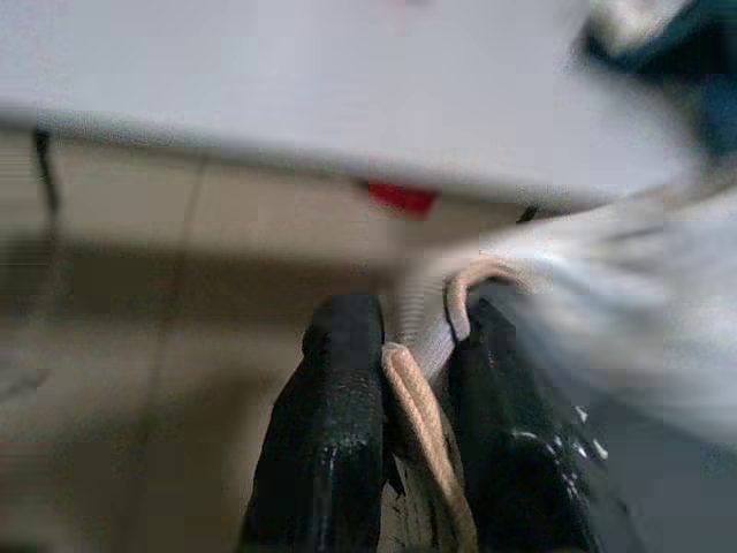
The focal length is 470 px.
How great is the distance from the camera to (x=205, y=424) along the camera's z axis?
848 millimetres

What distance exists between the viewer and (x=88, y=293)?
3.021 feet

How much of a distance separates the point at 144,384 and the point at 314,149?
72.5 centimetres

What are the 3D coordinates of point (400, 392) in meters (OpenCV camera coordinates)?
(0.004, 0.016, 0.067)

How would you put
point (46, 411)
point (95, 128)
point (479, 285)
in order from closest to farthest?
point (479, 285) < point (95, 128) < point (46, 411)

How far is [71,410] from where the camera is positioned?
0.81 m

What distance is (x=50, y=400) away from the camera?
0.81 m

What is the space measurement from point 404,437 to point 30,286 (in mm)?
1067

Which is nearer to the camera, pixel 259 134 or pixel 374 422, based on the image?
pixel 374 422

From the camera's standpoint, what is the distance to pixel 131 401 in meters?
0.84

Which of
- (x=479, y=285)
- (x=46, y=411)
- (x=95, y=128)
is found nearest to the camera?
(x=479, y=285)

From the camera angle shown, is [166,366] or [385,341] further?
[166,366]

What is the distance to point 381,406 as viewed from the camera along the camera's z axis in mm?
63

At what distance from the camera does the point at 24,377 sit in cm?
81.8

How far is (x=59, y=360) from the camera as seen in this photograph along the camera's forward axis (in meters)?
0.84

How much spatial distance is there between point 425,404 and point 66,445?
3.116 ft

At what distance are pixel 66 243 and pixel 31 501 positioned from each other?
19.38 inches

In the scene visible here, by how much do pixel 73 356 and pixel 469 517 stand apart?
0.98 meters

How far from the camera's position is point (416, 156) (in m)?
0.34

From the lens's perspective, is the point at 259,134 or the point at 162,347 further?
the point at 162,347

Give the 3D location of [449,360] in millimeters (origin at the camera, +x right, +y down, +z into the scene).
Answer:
(12, 13, 75)

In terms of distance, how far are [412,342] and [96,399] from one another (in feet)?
3.05

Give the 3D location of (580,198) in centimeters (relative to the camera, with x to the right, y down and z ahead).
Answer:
(16.6, -6.3, 36.9)
